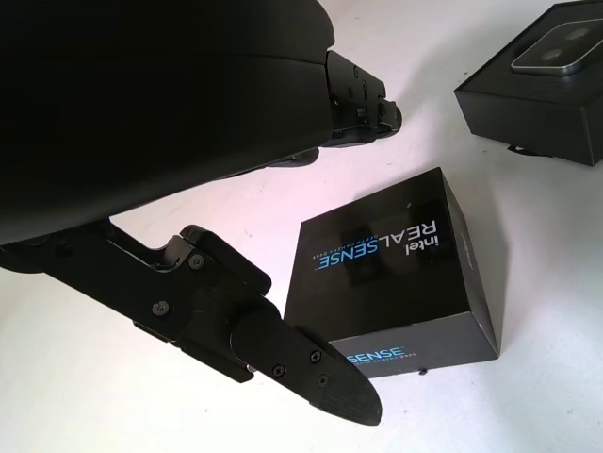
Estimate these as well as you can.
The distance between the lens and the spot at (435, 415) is 15.2cm.
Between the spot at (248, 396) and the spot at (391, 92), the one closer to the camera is the spot at (248, 396).
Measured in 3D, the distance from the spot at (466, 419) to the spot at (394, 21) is 34.3cm.
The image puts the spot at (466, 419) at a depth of 14.5cm.
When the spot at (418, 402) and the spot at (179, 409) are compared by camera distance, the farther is the spot at (179, 409).
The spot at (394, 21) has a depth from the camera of 35.3cm.
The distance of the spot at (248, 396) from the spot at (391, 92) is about 24.5cm.
